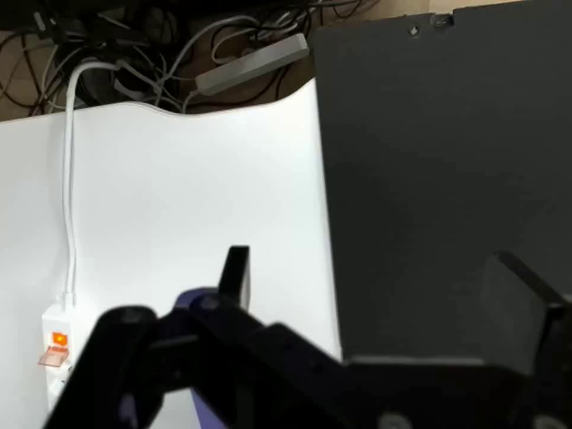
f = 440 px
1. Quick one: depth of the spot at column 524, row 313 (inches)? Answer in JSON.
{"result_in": 5.3}
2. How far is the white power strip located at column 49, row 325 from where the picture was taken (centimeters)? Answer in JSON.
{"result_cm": 63.3}
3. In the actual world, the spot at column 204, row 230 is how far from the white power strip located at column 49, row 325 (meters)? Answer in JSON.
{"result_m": 0.268}
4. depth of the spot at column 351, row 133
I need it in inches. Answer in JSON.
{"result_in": 21.7}
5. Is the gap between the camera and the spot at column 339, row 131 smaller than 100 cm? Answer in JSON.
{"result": true}
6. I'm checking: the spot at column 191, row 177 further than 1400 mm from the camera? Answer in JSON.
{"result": false}
